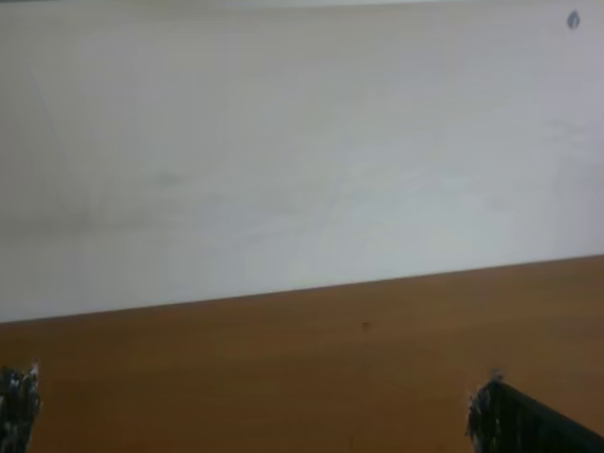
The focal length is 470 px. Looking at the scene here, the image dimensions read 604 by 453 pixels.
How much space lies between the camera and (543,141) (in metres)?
0.671

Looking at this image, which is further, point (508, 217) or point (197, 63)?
point (508, 217)

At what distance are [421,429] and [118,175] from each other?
43.5cm

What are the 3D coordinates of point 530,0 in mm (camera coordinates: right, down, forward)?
(282, -281, 608)

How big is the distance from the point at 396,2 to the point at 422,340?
1.311 feet

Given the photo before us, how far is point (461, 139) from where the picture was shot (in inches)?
25.37

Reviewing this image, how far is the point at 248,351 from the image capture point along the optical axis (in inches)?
20.10

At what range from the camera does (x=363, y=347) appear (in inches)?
20.26

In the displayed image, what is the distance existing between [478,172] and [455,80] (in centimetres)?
13.0

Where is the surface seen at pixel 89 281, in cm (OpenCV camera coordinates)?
(-28.1, 7.3, 59.2)

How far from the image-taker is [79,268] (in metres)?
0.584

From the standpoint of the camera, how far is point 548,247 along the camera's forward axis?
0.728m

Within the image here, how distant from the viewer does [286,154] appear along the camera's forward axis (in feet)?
1.966

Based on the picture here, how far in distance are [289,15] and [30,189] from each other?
14.79 inches

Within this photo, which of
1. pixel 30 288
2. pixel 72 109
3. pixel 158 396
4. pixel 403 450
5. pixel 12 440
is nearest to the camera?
pixel 12 440

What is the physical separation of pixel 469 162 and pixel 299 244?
0.846ft

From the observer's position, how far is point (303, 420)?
1.335 feet

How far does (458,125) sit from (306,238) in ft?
0.822

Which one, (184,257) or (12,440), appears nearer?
(12,440)

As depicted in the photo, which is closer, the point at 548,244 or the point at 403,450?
the point at 403,450

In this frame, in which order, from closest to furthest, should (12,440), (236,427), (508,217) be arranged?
(12,440), (236,427), (508,217)

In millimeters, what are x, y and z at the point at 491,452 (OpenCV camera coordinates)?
(38, 45, 95)

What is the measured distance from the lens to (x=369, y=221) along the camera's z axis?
25.69 inches
